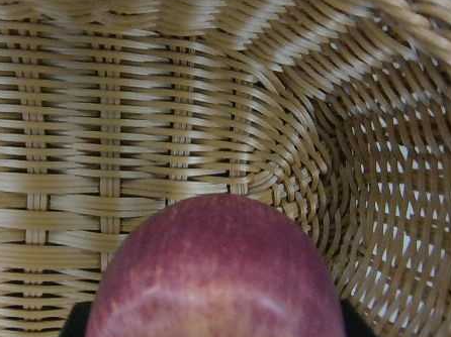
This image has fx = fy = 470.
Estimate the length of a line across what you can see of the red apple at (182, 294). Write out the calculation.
Physical size ≈ 6.8 cm
Opposite edges: (97, 294), (336, 294)
Size in the image = 336 - 97 = 239 px
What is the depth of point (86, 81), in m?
0.200
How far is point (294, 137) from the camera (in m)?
0.223
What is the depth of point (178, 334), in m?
0.120
